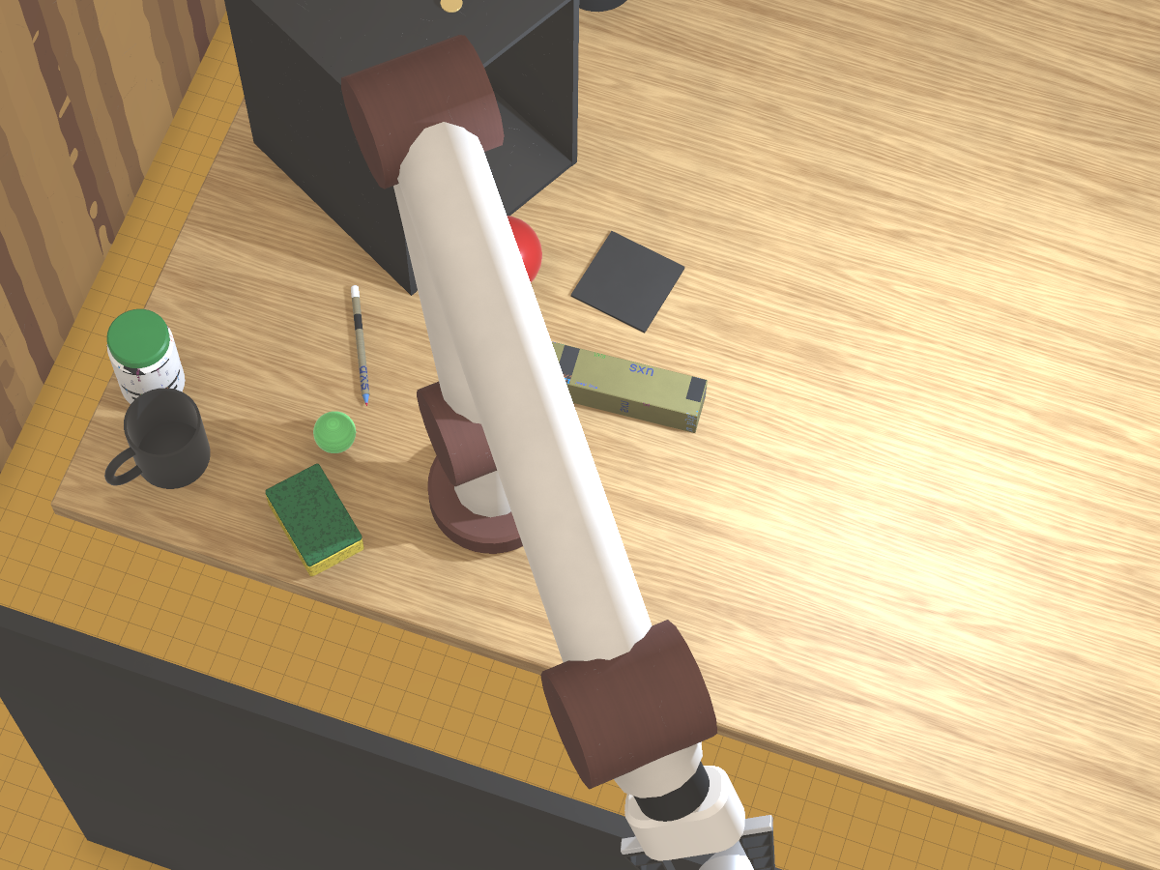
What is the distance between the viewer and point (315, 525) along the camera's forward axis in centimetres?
253.4

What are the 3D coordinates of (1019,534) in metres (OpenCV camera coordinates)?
(0.446, 0.101, 2.573)

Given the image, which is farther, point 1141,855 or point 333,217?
point 333,217

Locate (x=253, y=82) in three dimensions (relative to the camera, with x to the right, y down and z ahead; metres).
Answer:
(-0.337, -0.364, 2.619)

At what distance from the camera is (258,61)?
2560 mm

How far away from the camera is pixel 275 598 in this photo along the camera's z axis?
3272 millimetres

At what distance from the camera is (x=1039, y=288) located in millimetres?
2692

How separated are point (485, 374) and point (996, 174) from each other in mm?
927

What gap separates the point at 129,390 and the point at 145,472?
8.7cm

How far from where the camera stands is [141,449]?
8.531 ft

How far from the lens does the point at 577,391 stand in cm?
260.4

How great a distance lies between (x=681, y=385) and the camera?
259.4 centimetres

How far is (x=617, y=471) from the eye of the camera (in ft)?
8.526

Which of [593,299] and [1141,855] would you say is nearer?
[1141,855]

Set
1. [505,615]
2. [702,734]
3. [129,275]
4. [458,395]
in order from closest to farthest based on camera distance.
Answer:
[702,734], [458,395], [505,615], [129,275]

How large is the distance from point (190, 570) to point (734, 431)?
959 mm

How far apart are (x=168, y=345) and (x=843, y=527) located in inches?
27.75

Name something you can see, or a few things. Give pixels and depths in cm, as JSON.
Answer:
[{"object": "sponge", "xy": [314, 519], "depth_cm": 253.7}, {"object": "box", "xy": [631, 388], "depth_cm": 259.2}]
